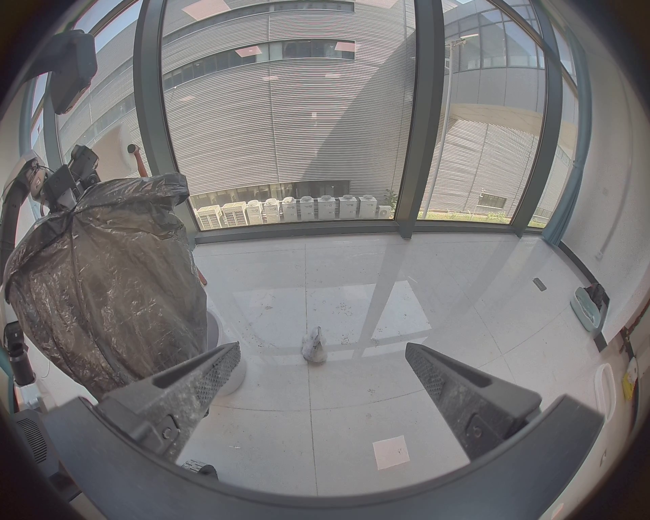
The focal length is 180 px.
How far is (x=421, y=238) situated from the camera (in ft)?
3.556

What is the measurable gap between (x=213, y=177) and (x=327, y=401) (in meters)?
1.254

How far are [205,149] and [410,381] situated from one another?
57.46 inches

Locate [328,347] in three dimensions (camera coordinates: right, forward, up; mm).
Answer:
(17, 583, -307)

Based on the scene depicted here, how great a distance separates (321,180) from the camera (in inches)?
39.46

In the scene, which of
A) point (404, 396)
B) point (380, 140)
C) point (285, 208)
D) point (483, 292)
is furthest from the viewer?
point (285, 208)

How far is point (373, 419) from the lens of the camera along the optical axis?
1.291 feet

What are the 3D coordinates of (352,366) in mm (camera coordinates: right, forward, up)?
(95, 528, -352)

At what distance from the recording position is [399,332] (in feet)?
1.994

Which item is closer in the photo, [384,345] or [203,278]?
[384,345]

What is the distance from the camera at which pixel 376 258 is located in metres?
0.936

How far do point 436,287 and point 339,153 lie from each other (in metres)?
0.888

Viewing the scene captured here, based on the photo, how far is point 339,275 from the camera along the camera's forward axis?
0.851m

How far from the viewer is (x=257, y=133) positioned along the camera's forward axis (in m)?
0.790

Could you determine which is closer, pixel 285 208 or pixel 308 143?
pixel 308 143

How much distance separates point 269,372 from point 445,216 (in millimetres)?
1495

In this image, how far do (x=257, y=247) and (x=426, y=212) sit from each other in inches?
46.78

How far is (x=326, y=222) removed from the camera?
1153 millimetres

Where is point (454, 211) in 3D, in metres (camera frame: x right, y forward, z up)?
(1.034, 1.158, 0.388)

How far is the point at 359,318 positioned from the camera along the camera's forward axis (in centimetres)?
66.6

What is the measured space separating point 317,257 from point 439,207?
3.258 ft

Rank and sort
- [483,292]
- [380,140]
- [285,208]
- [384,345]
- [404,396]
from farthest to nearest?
[285,208], [380,140], [483,292], [384,345], [404,396]
